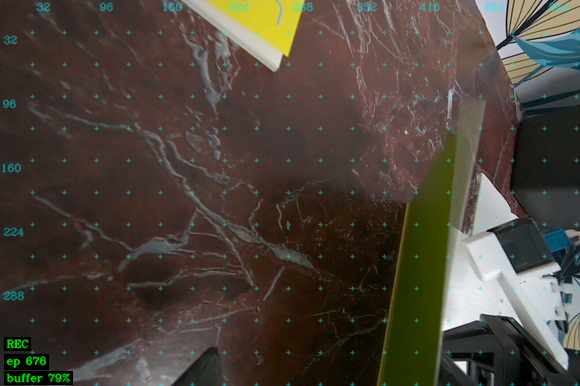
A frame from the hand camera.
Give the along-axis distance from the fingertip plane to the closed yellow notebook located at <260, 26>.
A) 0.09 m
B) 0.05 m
A)

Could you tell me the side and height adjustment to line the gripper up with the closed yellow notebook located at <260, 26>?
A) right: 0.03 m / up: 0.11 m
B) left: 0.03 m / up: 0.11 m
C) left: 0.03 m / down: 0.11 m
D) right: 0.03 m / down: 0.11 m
B)

